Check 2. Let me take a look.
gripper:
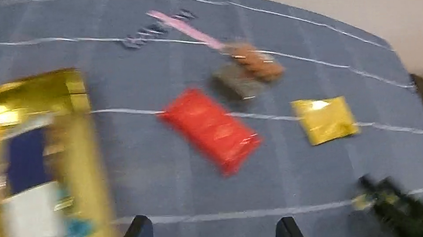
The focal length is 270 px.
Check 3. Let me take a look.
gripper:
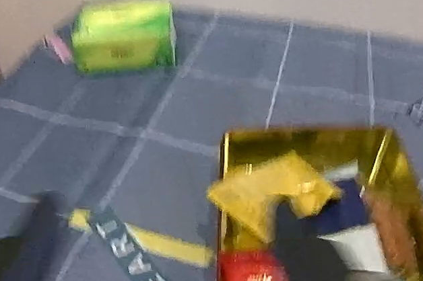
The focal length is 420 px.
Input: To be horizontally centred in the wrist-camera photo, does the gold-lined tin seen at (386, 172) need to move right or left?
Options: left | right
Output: left
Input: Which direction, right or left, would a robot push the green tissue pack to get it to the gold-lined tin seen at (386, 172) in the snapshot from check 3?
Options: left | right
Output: right
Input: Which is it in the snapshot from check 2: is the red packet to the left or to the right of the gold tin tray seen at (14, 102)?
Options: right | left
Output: right
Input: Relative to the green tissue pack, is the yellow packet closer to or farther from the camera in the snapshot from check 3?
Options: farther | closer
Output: closer
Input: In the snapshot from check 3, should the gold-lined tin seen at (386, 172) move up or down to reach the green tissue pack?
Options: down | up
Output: up
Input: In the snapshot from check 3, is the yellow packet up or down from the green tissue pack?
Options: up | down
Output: down
